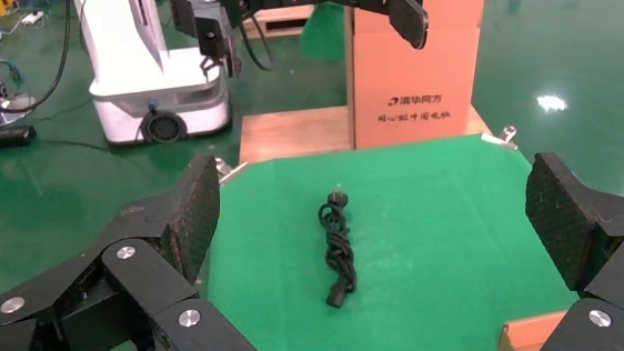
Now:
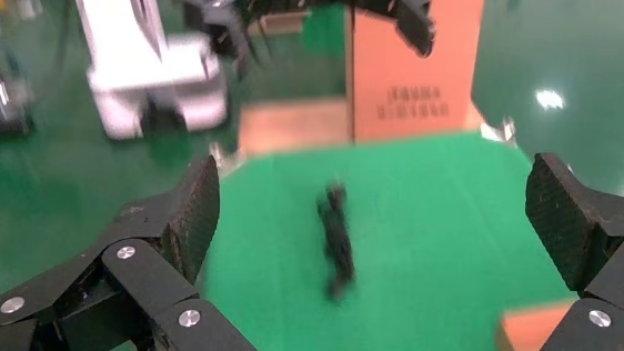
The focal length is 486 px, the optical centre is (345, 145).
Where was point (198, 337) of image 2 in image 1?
on the gripper
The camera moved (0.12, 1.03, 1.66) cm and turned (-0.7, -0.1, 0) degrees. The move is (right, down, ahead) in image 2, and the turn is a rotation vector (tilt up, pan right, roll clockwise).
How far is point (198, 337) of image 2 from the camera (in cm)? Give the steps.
Same point in image 1: it moves with the camera, so can't triangulate
Depth by eye ~ 7.8 cm
